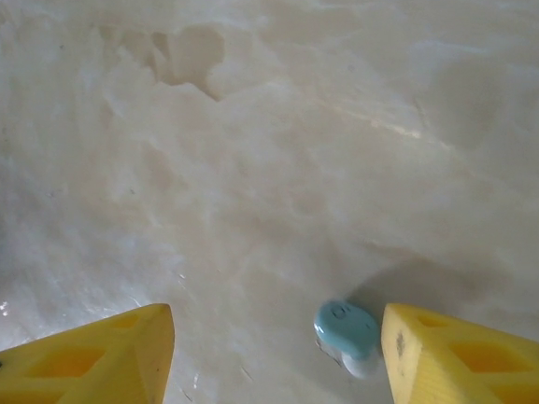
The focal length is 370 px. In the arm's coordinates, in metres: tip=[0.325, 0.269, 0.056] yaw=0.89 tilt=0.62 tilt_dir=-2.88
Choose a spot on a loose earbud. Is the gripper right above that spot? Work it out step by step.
Loose earbud: pixel (348, 334)
Going straight down, the gripper lands at: (340, 271)
Error right in the picture ≈ 0.008 m
Error up in the picture ≈ -0.016 m
Picture right, in the arm's axes = (cos(yaw), sin(yaw)) = (cos(0.89), sin(0.89)) = (0.629, 0.777)
Picture up, in the arm's axes = (-sin(yaw), cos(yaw)) = (-0.777, 0.629)
Move = error right × picture right + error up × picture up = 0.008 × (0.629, 0.777) + (-0.016) × (-0.777, 0.629) = (0.017, -0.004) m
New position = tip + move = (0.325, 0.269) + (0.017, -0.004) = (0.342, 0.265) m
Length of the move = √(0.017² + (-0.004)²) = 0.017 m
Lined up (within 0.02 m)? 0.017 < 0.02, so yes
